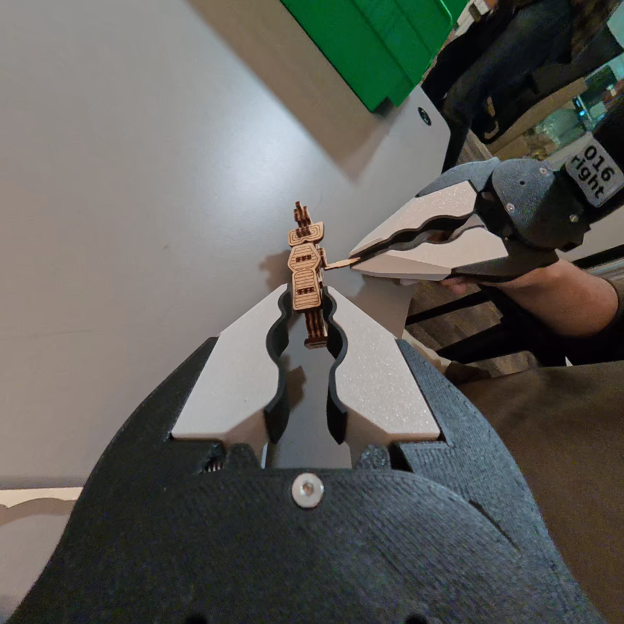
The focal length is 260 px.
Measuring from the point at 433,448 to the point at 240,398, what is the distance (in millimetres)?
50

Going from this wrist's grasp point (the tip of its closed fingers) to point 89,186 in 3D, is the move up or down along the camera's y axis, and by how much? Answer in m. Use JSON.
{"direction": "up", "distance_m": 0.047}

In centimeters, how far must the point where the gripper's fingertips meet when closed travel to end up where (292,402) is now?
6.9

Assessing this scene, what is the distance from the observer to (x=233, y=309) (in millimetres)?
151

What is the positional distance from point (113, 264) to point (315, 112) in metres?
0.235

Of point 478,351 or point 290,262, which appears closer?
point 290,262

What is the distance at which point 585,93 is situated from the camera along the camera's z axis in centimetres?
366.4

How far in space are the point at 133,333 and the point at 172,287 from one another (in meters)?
0.029

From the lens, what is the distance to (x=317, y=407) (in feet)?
0.532

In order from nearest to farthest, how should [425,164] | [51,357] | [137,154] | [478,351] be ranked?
[51,357], [137,154], [425,164], [478,351]

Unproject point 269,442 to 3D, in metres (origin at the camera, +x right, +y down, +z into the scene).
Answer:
(-0.023, 0.070, 0.140)

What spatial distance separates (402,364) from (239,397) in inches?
2.00

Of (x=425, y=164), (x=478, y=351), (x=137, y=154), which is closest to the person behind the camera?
(x=137, y=154)

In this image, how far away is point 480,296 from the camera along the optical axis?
2.336ft

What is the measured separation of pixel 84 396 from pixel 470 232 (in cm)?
22.9

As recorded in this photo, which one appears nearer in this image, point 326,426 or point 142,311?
point 142,311

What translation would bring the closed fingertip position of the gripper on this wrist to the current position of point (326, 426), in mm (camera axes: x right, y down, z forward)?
(9, 85, 9)

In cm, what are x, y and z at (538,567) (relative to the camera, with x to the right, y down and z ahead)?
(3.8, 4.3, 4.4)

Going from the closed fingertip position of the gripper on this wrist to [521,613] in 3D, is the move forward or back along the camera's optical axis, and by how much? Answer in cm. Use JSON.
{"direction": "back", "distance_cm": 11.5}

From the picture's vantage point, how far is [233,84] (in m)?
0.204

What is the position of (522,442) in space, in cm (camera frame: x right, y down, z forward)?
(18.6, 11.5, 23.1)

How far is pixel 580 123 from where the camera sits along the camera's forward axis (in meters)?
3.551

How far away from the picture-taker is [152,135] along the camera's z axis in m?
0.154

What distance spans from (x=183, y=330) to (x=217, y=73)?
0.201 meters

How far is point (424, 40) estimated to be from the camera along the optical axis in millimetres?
251

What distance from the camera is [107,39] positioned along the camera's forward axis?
15.6 cm

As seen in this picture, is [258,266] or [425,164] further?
[425,164]
